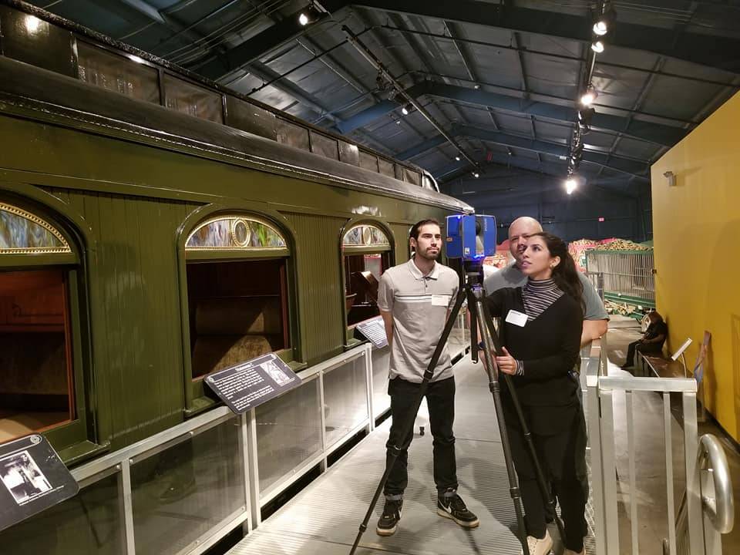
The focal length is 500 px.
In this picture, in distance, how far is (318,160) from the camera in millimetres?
4895

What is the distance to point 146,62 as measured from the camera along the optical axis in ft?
11.5

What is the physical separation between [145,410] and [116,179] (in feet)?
4.36

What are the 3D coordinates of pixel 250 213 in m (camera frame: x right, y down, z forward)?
(-0.93, -0.49, 3.84)

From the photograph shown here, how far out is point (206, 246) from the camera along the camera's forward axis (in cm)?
343

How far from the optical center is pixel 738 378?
5.94 meters

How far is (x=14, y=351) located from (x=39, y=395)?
1.16 feet

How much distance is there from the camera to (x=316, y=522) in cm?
360

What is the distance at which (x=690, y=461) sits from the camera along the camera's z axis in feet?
6.78

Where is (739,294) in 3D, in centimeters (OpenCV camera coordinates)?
(428, 20, 576)

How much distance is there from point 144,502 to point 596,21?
7.59 metres

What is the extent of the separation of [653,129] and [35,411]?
1379cm

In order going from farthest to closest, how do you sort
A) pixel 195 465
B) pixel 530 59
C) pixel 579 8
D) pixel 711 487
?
pixel 530 59
pixel 579 8
pixel 195 465
pixel 711 487

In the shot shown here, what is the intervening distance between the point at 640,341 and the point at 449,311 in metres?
8.21

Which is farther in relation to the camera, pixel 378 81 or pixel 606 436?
pixel 378 81

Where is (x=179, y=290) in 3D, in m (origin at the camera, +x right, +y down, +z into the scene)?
(-1.21, 0.08, 3.16)

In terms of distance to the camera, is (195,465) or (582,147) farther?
(582,147)

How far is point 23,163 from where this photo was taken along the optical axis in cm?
231

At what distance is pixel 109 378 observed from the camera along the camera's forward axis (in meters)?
2.69

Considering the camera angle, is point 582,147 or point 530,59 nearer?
point 530,59

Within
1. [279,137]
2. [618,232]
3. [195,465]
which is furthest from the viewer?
[618,232]

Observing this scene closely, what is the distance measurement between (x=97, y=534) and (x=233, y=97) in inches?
133

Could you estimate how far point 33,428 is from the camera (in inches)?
117
